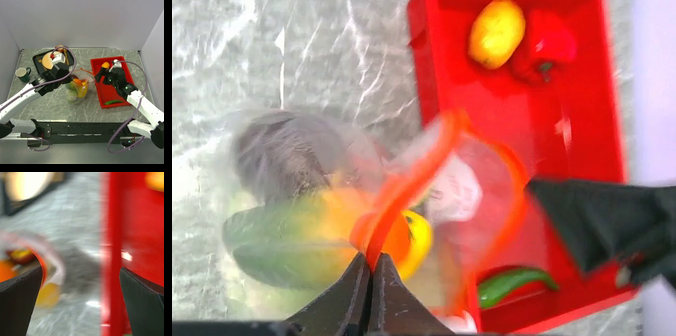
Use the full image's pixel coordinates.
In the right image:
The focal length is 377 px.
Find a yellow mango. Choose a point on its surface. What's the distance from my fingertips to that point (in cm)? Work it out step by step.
Where the fingertips would meet: at (376, 260), depth ≈ 14.9 cm
Yellow mango: at (497, 33), depth ≈ 45.4 cm
Ahead = object depth − fingertip depth = 45.4 − 14.9 = 30.5 cm
Right of the fingertips ≈ 13.4 cm
Down from the fingertips ≈ -24.0 cm
Distance = √(ahead² + right² + down²) = √(30.5² + 13.4² + (-24.0)²) = 41.1 cm
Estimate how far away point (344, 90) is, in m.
0.430
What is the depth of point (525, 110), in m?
0.537
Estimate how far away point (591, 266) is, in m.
0.241
